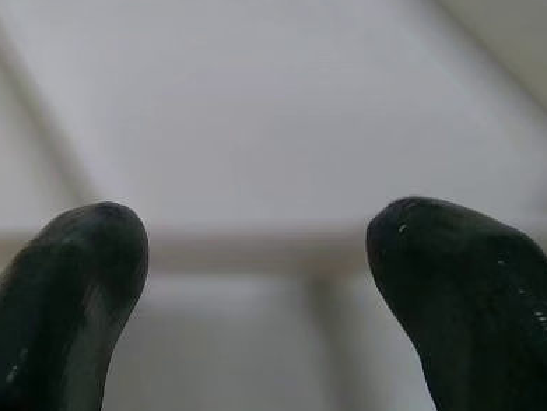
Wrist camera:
camera to the point at x=474, y=315 distance pls
Answer:
3 in
how far between the point at x=24, y=264 and the point at x=438, y=312
Answer:
2 in
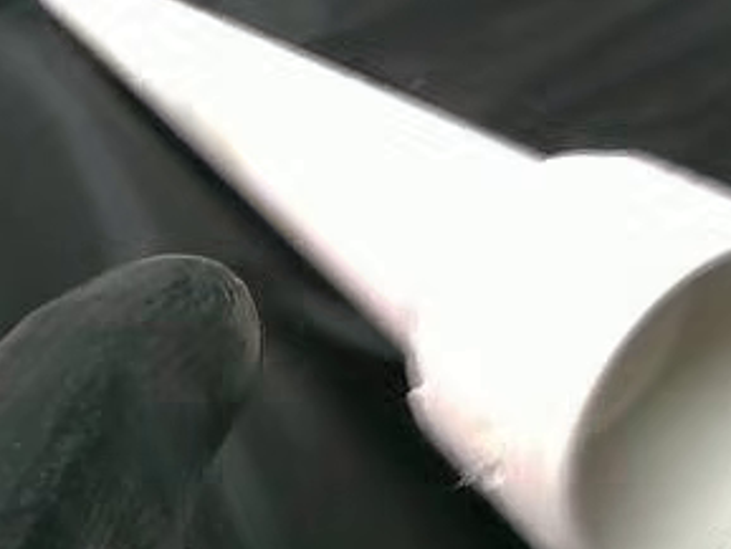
camera to the point at x=107, y=292 distance pls
Answer:
3 in
how far between the point at x=6, y=492 and the point at x=155, y=284
Answer:
1 in
